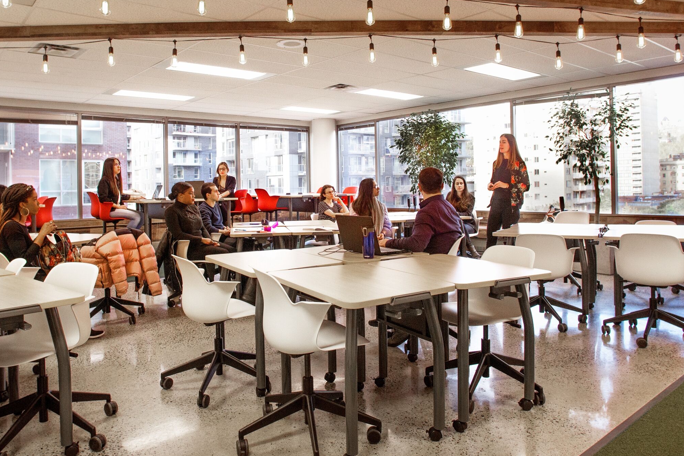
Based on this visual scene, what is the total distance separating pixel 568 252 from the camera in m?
5.17

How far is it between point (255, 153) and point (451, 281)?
10953mm

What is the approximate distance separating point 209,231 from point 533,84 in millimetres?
6492

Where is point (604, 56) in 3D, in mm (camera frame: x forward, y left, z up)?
(7220, -3582, 2377)

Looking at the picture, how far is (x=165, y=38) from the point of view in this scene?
5.36 metres

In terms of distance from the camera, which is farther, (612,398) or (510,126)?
(510,126)

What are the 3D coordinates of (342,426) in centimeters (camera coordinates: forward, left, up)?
(317, 1, -112)

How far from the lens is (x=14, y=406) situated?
3073 millimetres

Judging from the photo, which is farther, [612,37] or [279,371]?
[612,37]

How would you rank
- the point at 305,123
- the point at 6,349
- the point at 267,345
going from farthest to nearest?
the point at 305,123 → the point at 267,345 → the point at 6,349

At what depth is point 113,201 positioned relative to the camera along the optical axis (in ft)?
24.1

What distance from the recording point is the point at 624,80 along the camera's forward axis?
8.36 m

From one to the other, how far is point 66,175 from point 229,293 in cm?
896

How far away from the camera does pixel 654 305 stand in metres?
4.90

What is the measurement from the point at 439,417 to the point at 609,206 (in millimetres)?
7012

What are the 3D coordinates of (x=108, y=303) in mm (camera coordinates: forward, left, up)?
(5462, 2416, -758)

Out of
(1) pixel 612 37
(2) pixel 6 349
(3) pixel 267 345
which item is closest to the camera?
(2) pixel 6 349

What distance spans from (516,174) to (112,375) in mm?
4838

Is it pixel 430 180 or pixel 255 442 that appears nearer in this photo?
pixel 255 442

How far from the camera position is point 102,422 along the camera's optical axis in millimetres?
3184

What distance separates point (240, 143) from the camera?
1309 centimetres

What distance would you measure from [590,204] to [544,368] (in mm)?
5604

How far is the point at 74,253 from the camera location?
4.26m
